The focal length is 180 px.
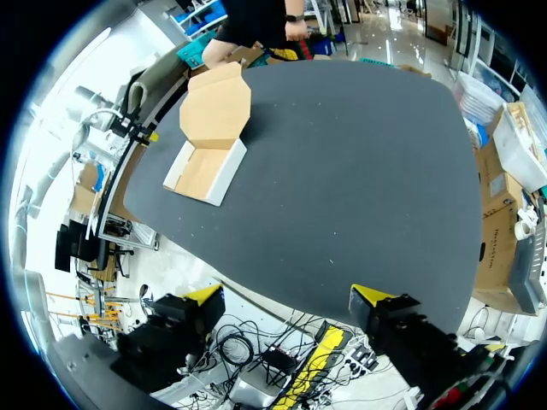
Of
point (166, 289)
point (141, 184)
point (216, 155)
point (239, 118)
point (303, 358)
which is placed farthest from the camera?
point (166, 289)

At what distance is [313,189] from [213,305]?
255 mm

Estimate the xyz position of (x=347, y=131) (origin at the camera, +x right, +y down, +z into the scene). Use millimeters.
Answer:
(126, -177, 317)

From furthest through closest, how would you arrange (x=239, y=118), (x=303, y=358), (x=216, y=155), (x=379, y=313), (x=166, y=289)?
(x=166, y=289), (x=303, y=358), (x=216, y=155), (x=239, y=118), (x=379, y=313)

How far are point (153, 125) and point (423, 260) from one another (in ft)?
8.01

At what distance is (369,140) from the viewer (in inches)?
11.70

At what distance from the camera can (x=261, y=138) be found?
1.239ft

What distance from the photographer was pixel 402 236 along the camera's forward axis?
23.7 centimetres

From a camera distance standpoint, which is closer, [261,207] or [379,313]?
[379,313]

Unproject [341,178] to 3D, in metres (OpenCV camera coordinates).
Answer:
(0.097, -0.068, 0.294)

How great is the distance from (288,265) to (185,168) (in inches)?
15.20

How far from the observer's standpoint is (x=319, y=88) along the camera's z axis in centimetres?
38.0

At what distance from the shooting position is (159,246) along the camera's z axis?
1.47 metres

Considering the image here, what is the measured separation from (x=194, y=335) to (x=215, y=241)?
292 mm

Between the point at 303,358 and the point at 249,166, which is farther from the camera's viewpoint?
the point at 303,358

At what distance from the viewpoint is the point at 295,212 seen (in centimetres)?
30.3

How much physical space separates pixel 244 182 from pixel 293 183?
10.4 cm

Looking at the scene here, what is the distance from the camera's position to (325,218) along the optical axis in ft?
0.93

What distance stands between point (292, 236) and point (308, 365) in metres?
0.95

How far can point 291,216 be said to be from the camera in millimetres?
303

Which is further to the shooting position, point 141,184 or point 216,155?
point 141,184

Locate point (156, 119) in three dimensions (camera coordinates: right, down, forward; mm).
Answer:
(-1506, -1167, 1460)

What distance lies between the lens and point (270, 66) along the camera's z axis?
1.633 ft
